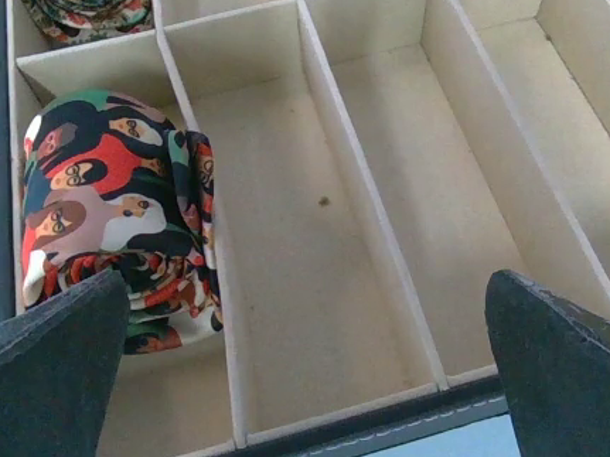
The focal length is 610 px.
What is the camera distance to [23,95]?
23.3cm

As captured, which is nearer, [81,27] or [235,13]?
[235,13]

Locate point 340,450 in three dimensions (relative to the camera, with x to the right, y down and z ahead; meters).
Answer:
(0.011, 0.067, 0.187)

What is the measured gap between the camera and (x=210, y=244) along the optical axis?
19.4 centimetres

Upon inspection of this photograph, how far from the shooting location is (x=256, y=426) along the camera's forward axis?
0.670 ft

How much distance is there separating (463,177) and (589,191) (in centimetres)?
5.0

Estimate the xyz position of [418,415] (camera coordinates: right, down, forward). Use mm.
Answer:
(31, 51, 169)

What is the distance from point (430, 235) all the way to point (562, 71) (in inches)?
4.14

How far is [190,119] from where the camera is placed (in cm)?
21.8

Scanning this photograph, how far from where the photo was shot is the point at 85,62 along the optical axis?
0.784 feet

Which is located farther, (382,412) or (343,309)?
(343,309)

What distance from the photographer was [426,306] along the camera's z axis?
0.744 ft

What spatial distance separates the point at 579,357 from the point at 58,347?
0.09m

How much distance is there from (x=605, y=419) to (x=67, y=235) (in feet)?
0.46

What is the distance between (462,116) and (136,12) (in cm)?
15.9

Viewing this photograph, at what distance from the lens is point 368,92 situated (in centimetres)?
27.2

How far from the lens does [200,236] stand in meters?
0.19

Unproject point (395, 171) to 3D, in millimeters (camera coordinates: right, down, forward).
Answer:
(38, -24, 253)

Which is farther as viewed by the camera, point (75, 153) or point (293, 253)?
point (293, 253)

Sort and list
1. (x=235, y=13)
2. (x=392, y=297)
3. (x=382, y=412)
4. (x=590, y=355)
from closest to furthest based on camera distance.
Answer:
(x=590, y=355) < (x=382, y=412) < (x=392, y=297) < (x=235, y=13)

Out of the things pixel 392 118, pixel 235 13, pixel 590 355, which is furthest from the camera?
pixel 392 118

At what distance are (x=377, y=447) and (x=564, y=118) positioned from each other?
0.526 feet

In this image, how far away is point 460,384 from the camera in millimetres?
171
